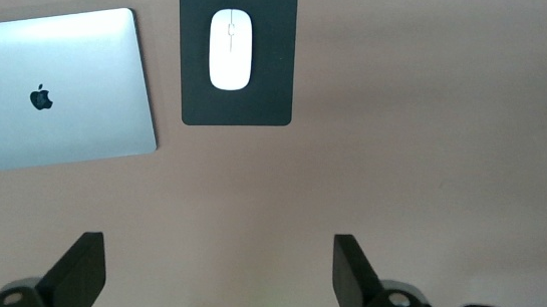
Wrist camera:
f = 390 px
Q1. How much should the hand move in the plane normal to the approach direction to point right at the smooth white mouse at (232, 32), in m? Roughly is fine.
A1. 0.01 metres to the left, 0.13 metres up

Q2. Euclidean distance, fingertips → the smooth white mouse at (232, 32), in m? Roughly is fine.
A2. Approx. 0.41 metres

